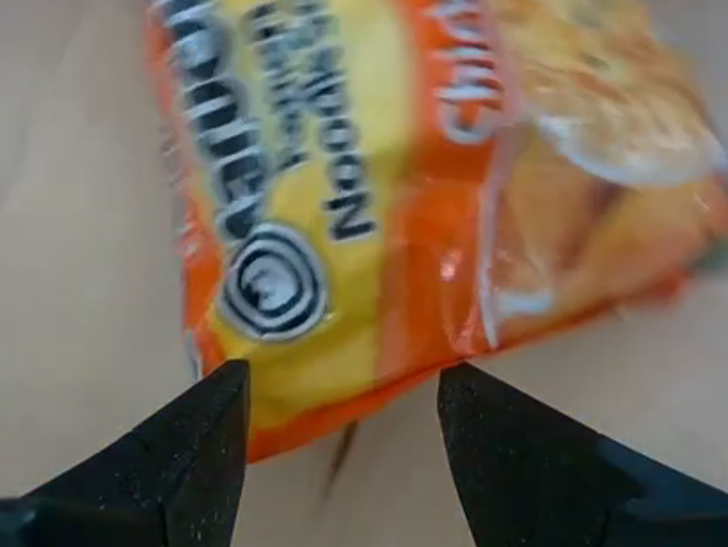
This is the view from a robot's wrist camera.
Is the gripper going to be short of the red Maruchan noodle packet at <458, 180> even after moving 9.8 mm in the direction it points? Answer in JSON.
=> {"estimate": true}
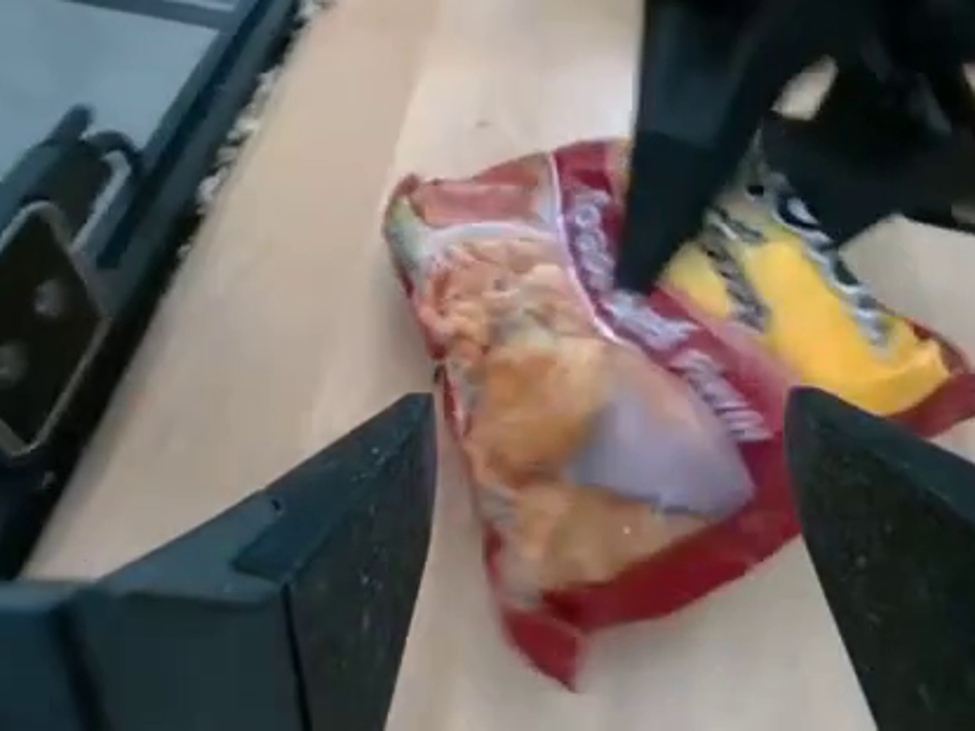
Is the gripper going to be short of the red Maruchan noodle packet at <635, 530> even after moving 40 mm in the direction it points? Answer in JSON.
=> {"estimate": false}
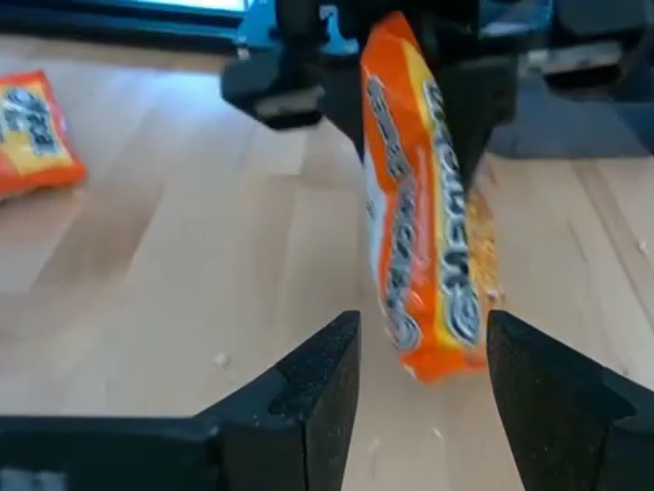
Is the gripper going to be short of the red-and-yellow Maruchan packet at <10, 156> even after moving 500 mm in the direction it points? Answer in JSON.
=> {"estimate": false}
